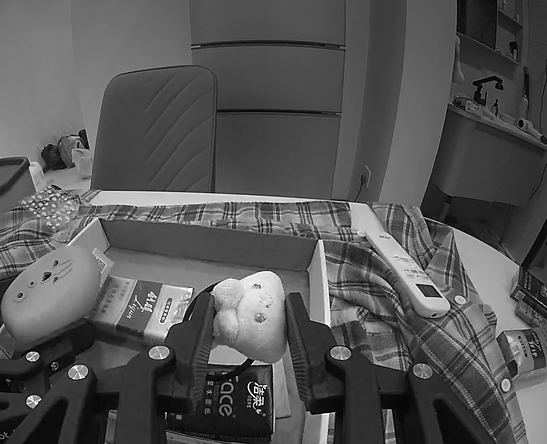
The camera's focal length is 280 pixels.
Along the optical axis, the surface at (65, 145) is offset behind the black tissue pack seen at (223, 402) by 1943 millimetres.
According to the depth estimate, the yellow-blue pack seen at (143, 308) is 194 millimetres from the camera.
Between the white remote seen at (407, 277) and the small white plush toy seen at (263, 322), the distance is 173 millimetres.
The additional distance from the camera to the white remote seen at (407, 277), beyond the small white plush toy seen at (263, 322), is 118 millimetres.
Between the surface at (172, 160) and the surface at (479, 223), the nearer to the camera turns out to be the surface at (172, 160).
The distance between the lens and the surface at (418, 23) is 734 millimetres.
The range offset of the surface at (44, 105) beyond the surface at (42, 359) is 1931 millimetres.
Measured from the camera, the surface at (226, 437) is 119 millimetres away.
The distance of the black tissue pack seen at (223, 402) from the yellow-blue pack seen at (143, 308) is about 104 millimetres.
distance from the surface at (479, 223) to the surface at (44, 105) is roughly 4260 millimetres
